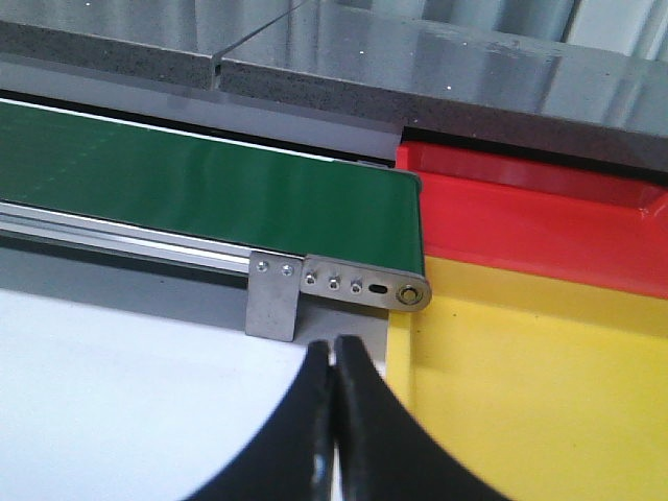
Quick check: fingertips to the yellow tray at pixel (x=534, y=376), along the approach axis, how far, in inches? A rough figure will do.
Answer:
About 8 in
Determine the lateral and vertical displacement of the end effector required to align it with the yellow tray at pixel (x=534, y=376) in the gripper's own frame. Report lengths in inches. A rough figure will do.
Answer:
Right 5 in / down 6 in
